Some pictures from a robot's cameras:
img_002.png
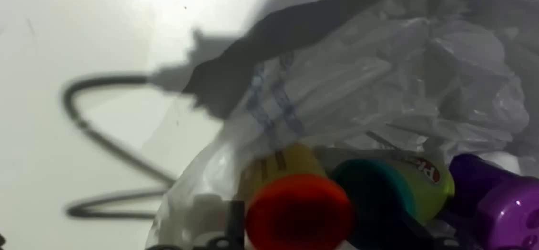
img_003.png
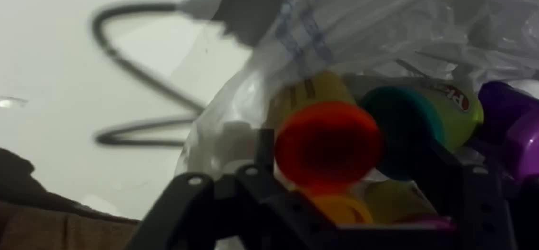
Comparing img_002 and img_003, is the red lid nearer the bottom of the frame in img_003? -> no
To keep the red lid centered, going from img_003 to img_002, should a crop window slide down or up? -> down
